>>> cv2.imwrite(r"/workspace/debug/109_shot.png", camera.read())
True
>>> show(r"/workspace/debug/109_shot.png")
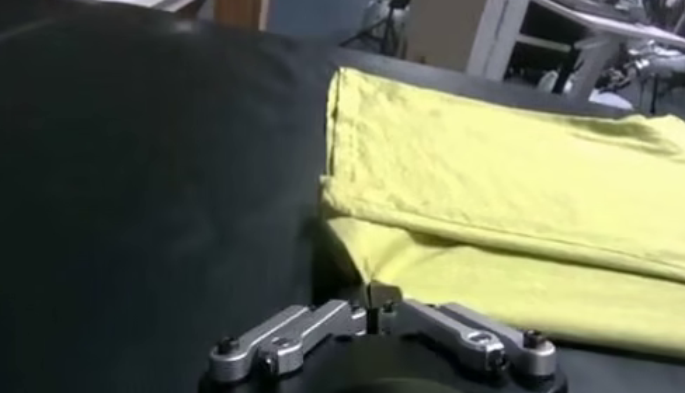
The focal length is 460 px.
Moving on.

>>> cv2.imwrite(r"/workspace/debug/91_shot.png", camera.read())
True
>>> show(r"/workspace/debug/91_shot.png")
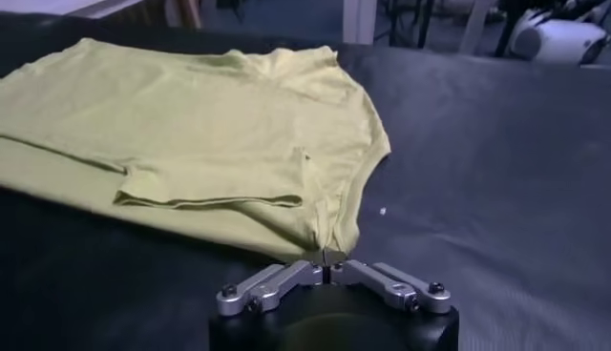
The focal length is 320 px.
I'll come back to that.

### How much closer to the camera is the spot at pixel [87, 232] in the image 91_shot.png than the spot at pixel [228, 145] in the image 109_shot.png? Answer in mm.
54 millimeters

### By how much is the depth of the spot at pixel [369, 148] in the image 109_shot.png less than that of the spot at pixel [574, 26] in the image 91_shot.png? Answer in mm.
1740 millimeters

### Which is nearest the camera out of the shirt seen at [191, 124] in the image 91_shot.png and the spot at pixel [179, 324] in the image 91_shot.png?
the spot at pixel [179, 324] in the image 91_shot.png

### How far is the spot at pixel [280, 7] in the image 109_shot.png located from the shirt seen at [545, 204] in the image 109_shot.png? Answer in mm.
around 4076 millimeters

